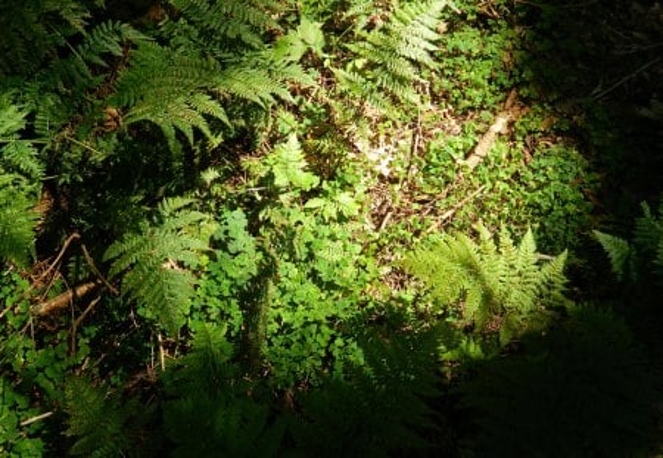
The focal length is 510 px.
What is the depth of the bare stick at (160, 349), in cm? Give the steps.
Edges: (159, 332), (161, 371)
Physical span ~ 27.3 cm
Apparent span = sqrt((161 - 159)**2 + (371 - 332)**2) = 39 px
Distance from the camera = focal length * physical span / apparent span = 510 * 27.3 / 39 = 357.0 cm
